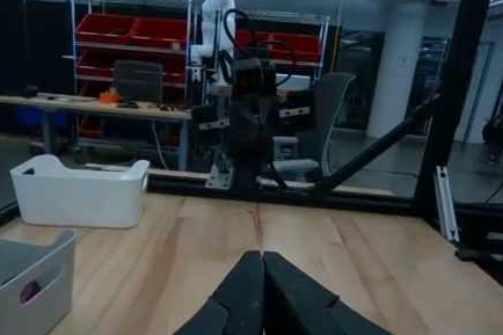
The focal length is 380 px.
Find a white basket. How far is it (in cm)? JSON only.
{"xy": [66, 197], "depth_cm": 55.5}
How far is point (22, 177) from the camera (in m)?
0.539
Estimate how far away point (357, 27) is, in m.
4.614
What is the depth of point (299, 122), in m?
0.585
